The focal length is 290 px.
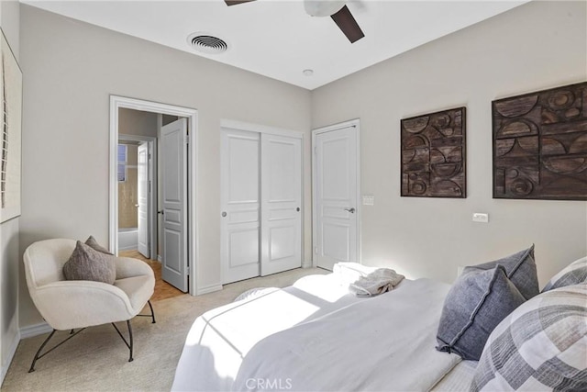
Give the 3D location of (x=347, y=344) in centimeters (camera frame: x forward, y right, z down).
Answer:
(112, 21, 57)

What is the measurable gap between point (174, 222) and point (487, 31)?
387cm

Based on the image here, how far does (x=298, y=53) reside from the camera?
329cm

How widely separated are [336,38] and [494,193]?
6.96 ft

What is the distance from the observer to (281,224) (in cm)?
424

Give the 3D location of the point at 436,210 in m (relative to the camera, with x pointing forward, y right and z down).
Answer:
(3.08, 1.51, 0.16)

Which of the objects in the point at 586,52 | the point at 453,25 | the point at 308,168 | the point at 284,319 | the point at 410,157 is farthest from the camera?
the point at 308,168

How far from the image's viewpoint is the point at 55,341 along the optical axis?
233 cm

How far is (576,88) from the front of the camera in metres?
2.21

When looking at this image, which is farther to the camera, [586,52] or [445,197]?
[445,197]

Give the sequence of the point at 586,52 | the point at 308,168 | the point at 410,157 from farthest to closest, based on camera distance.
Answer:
1. the point at 308,168
2. the point at 410,157
3. the point at 586,52

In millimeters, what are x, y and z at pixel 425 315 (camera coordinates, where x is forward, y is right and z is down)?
(1424, 643, 583)

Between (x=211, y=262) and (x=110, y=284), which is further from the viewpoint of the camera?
(x=211, y=262)

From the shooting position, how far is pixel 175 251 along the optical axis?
361 cm

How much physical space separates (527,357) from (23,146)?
3.36m

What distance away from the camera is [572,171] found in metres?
2.21

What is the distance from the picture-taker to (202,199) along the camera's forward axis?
343cm

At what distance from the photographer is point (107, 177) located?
2.79 meters

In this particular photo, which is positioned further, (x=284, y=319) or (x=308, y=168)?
(x=308, y=168)

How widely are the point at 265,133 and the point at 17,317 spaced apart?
310 centimetres

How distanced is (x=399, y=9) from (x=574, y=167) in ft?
6.11

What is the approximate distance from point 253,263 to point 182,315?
131cm

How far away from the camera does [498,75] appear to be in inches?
103
